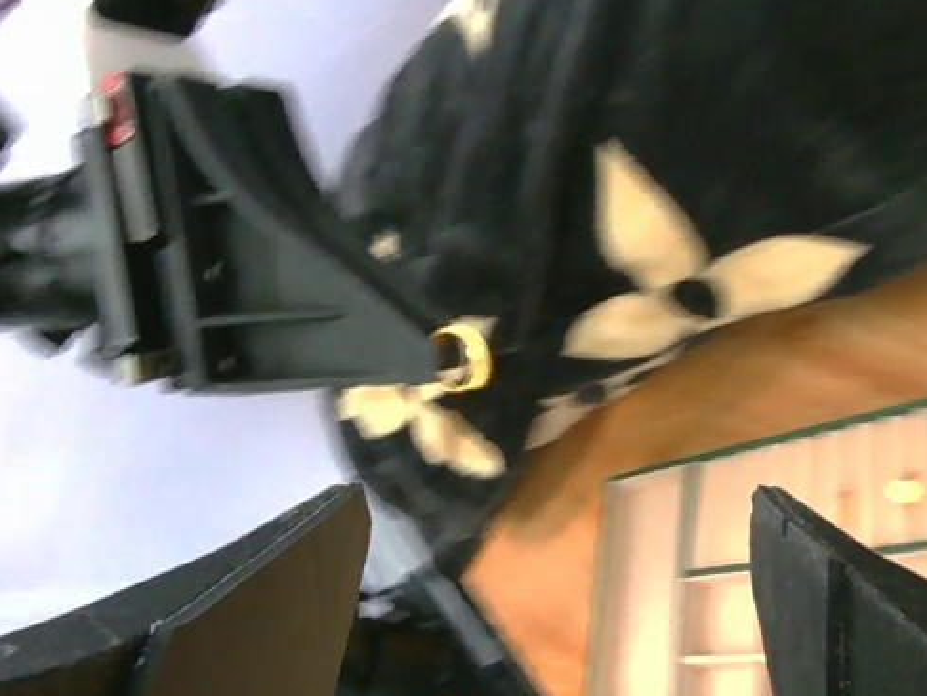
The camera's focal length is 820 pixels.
The box @ (679, 693) should sit in the middle of the final image. Adding canvas is not allowed, only trimming: which side, right or left?
[A] right
[B] left
B
Which side should I shove the box @ (679, 693) from, left or right, so it slides out of the frame across the closer side edge?
[A] right
[B] left
B
